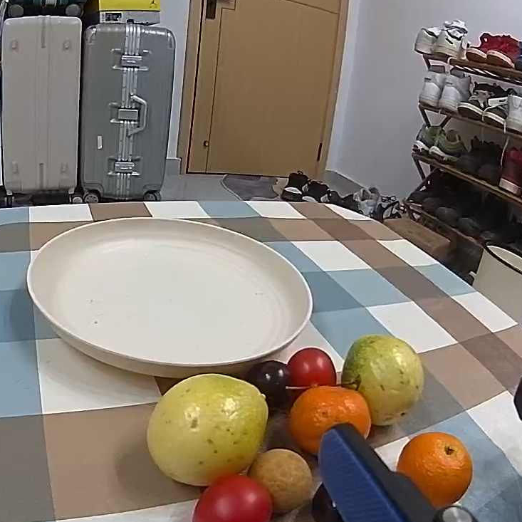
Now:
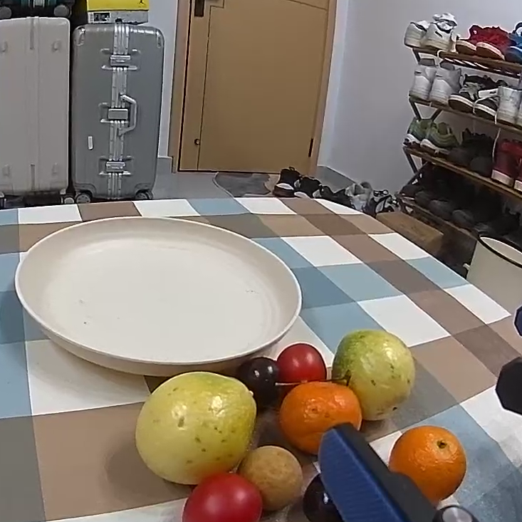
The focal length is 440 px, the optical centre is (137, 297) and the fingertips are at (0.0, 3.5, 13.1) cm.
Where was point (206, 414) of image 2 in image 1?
[219, 416]
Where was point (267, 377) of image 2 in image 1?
[278, 380]
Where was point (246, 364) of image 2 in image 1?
[256, 367]
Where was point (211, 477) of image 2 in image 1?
[222, 479]
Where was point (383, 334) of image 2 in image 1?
[393, 340]
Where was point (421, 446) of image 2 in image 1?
[428, 452]
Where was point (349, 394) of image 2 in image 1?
[358, 399]
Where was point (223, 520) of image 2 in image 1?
[233, 521]
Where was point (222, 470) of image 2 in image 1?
[233, 472]
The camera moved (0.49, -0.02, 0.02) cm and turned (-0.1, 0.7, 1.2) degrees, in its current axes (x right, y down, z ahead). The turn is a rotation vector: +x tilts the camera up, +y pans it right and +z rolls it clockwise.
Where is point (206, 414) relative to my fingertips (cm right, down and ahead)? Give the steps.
Match in image 1: (219, 416)
Lens distortion: small
Without the rotation = (219, 416) rotated by (0.1, -0.7, -1.2) degrees = (216, 413)
Shift in x = 216 - 206 = 10 px
Pixels from centre = 216 - 137 = 79 px
Depth = (focal length * move right - pixels from centre * move ahead) / shift = (440 * 0.49 - 79 * 0.02) / 10 = (215.6 - 1.58) / 10 = 214.02 / 10 = 21.4 cm
Right of the camera ~ 3.5 cm
Down from the camera ~ 5.9 cm
Offset = (right, down, depth) - fingertips = (3.5, 5.9, 21.4) - (0.0, 3.5, 13.1) = (3.5, 2.4, 8.3) cm
If I closed now, would that point be between the fingertips? no
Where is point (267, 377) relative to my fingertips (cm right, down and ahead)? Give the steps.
Match in image 1: (278, 380)
Lens distortion: small
Without the rotation = (278, 380) rotated by (0.1, -0.7, -1.2) degrees = (274, 376)
Shift in x = 274 - 267 = 7 px, too small to triangulate
Depth by eye ~ 26.9 cm
Right of the camera ~ 8.3 cm
Down from the camera ~ 5.1 cm
Offset = (right, down, depth) - fingertips = (8.3, 5.1, 26.9) - (0.0, 3.5, 13.1) = (8.3, 1.6, 13.8) cm
If I closed now, would that point be between the fingertips? no
